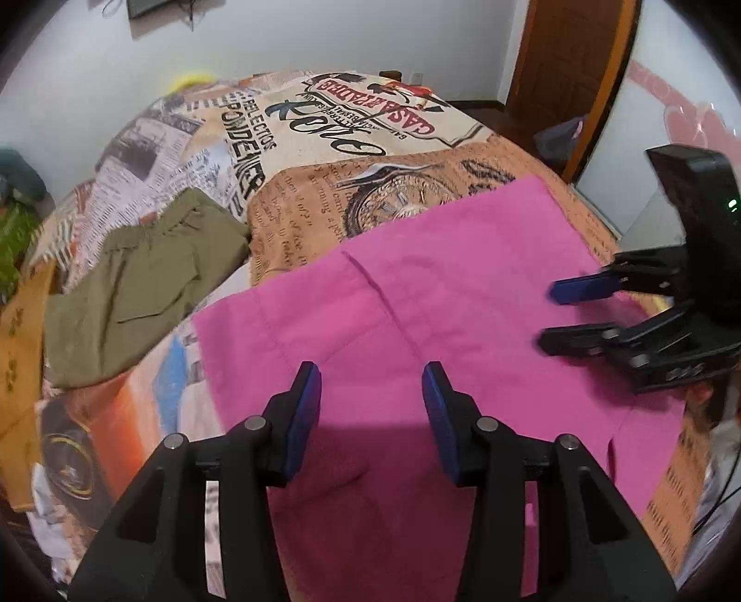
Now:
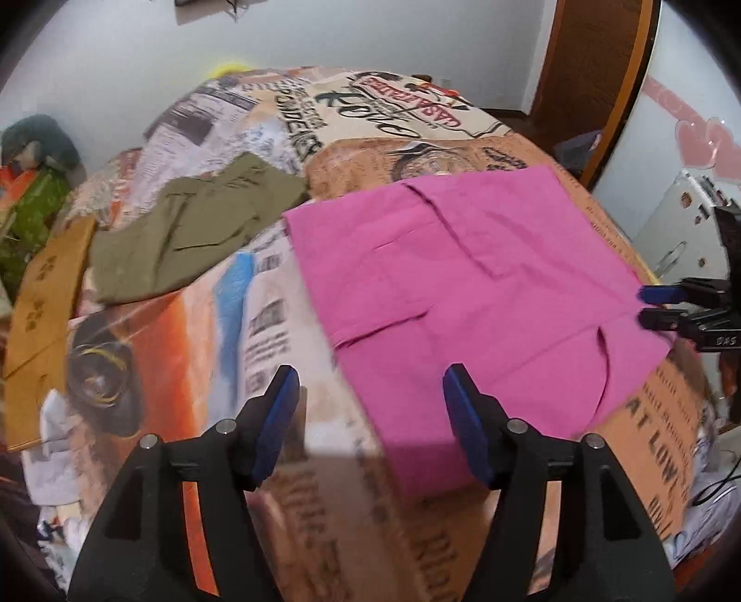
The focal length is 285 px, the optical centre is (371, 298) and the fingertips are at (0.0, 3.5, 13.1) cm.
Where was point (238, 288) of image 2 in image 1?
[174, 393]
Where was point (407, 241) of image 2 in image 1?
[343, 362]
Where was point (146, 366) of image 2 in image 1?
[108, 462]
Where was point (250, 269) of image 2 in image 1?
[182, 372]
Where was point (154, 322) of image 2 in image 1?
[108, 409]
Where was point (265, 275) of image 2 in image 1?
[193, 390]
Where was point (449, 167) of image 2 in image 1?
[421, 196]
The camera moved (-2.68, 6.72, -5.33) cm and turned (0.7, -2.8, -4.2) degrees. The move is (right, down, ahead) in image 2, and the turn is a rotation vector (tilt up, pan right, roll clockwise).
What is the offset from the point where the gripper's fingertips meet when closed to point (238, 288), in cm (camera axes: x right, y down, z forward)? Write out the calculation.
In image 1: (174, 393)
Lens distortion: too large to triangulate
Depth: about 21.5 cm
Right of the camera: about -10.9 cm
Down from the camera: about -0.8 cm
Offset = (right, down, depth) - fingertips = (-10.9, -0.8, 21.5) - (0.0, 3.5, 13.1) = (-10.9, -4.3, 8.4) cm
Between the fingers? no
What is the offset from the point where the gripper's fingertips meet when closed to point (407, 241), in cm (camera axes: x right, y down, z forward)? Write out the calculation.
In image 1: (343, 362)
Lens distortion: small
Without the rotation = (343, 362) rotated by (-0.7, 2.8, 4.2) degrees = (352, 364)
Disparity in y = 364 - 241 = 123 px
Pixels from centre = 364 - 298 = 66 px
Depth = (focal length * move down - pixels from centre * move ahead) / disparity = (285 * 6.72 - 66 * (-5.33)) / 123 = (1915.2 - (-351.78)) / 123 = 2266.98 / 123 = 18.4 cm
Right of the camera = (x - centre x) * depth / focal length = (407 - 371) * 18.4 / 285 = 2.3 cm
Down from the camera = (y - centre y) * depth / focal length = (241 - 298) * 18.4 / 285 = -3.7 cm
Offset = (right, down, depth) - fingertips = (2.3, -3.7, 18.4) - (0.0, 3.5, 13.1) = (2.3, -7.2, 5.3) cm
Between the fingers? no
